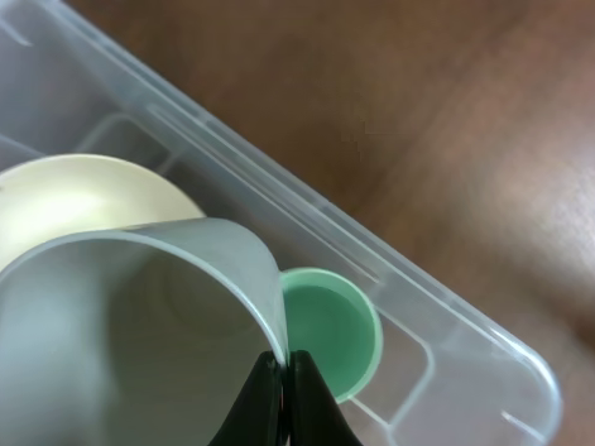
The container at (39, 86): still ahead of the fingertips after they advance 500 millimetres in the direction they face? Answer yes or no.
no
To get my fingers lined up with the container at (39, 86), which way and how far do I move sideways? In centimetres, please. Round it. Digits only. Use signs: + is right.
-18
